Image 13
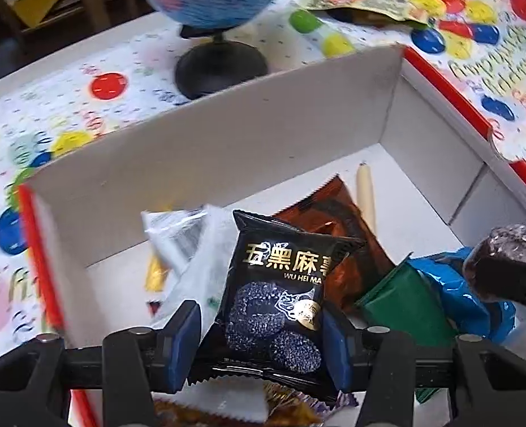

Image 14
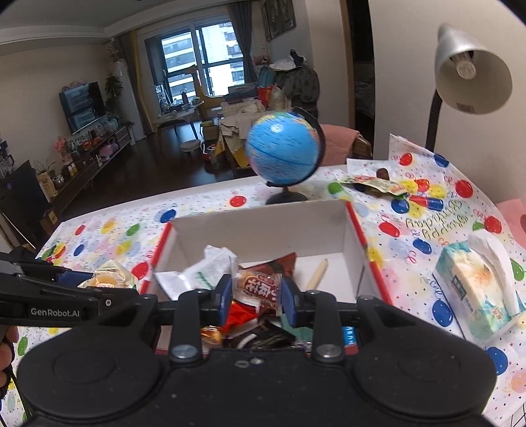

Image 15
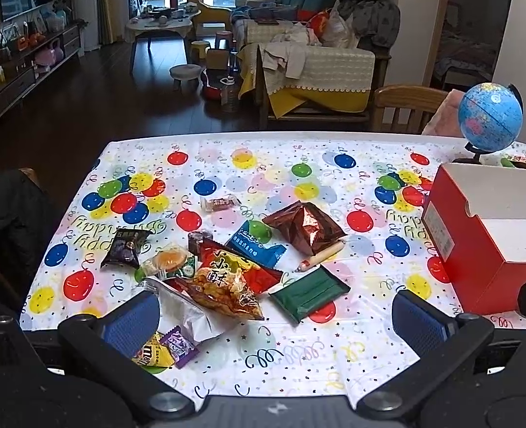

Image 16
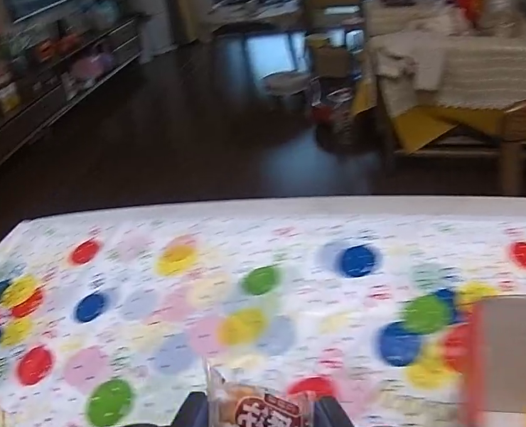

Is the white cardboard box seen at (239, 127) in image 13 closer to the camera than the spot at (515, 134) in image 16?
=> Yes.
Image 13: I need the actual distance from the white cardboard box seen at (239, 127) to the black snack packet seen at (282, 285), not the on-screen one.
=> Roughly 154 mm.
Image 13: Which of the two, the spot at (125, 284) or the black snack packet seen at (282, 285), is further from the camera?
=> The spot at (125, 284).
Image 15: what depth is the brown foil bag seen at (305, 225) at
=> Roughly 481 mm.
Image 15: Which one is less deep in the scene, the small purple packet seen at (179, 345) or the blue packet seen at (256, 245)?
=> The small purple packet.
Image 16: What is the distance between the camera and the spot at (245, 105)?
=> Roughly 3090 mm.
